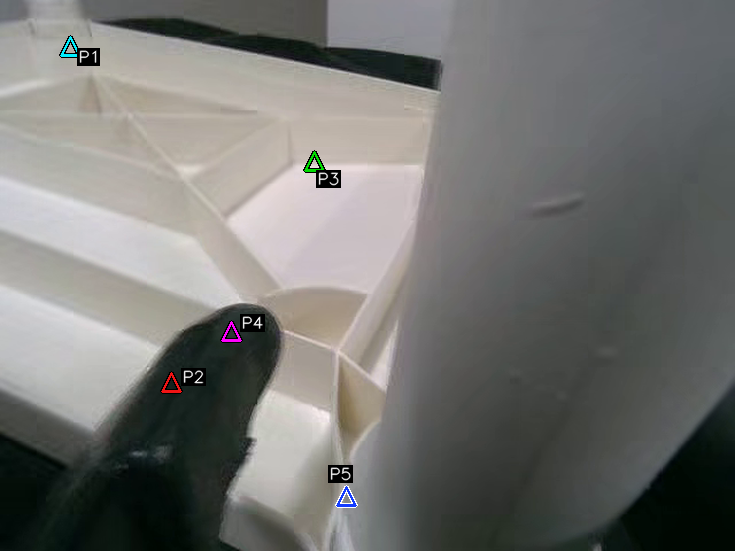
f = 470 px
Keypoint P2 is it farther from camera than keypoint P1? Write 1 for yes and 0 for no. 0
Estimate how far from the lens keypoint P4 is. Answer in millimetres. 79
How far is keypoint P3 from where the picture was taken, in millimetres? 278
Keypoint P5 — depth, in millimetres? 81
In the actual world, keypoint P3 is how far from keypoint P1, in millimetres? 231
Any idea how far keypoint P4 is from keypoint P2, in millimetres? 17
